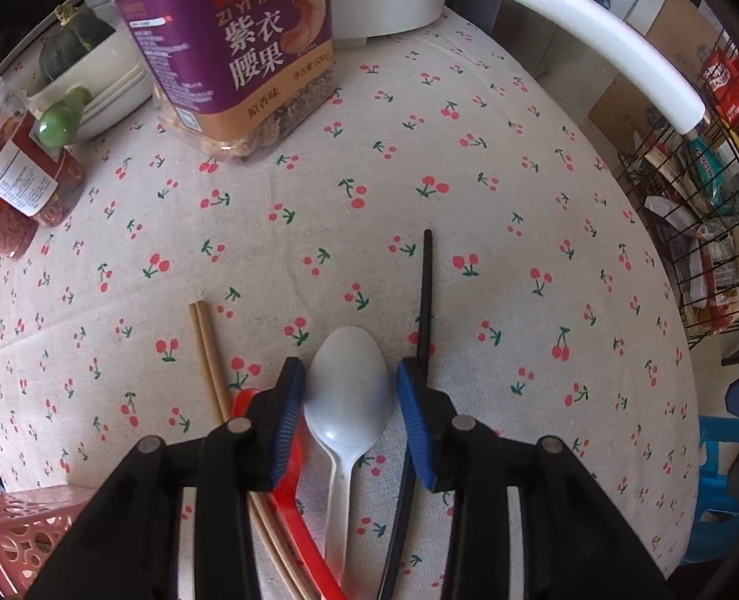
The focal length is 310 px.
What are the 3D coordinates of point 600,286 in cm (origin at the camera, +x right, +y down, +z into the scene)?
(13.6, -0.6, 14.2)

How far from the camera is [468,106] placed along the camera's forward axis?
16.6cm

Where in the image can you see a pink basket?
[19, 530]

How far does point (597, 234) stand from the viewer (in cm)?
15.0

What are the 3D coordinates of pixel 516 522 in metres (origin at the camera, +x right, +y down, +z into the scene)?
(0.075, 0.111, 0.110)

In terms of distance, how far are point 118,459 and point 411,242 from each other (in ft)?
0.632

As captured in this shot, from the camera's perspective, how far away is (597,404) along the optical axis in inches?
4.93

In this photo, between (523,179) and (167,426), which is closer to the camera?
(167,426)

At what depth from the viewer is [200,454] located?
6.3 centimetres

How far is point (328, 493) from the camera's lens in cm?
11.2

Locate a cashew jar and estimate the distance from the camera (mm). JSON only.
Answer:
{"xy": [233, 61], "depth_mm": 85}

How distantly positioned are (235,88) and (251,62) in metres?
0.014

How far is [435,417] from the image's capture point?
0.086m

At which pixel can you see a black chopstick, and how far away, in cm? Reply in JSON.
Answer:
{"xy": [424, 296], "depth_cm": 13.4}

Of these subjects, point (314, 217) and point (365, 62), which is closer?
point (314, 217)

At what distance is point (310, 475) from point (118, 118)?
26.6 cm

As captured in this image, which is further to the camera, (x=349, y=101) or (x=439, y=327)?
(x=349, y=101)

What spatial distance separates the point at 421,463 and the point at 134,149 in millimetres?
242

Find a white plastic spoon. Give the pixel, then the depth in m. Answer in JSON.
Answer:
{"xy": [346, 401], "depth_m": 0.113}

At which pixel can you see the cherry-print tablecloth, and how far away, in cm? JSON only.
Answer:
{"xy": [512, 286], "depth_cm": 13.9}

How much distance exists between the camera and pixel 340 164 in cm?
14.9

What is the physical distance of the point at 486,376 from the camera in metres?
0.128

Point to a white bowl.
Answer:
[94, 77]
